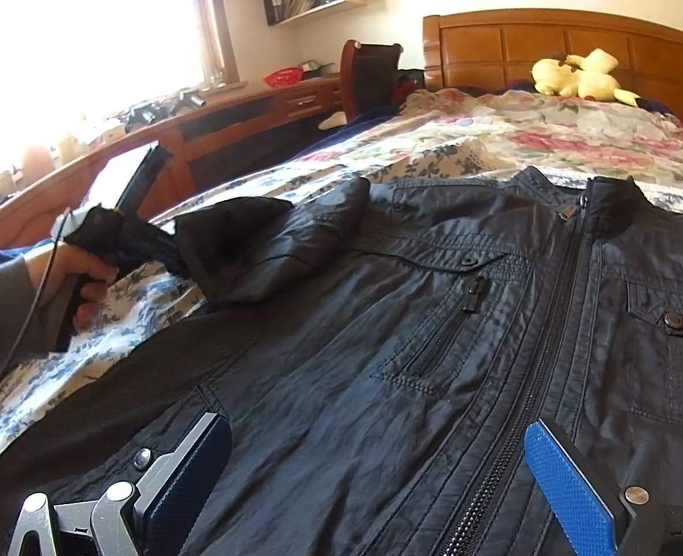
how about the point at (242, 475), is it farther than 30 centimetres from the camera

Nope

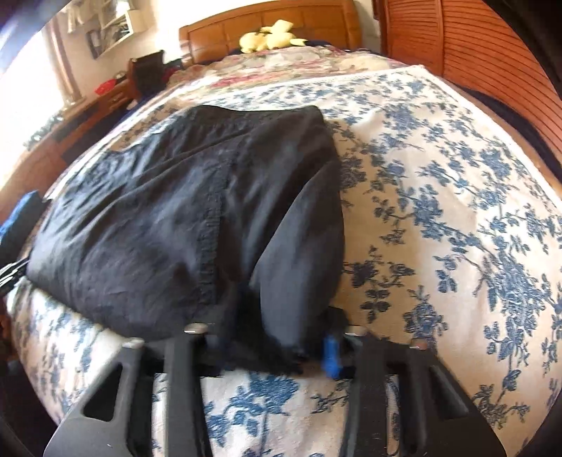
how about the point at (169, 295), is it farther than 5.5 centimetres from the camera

Yep

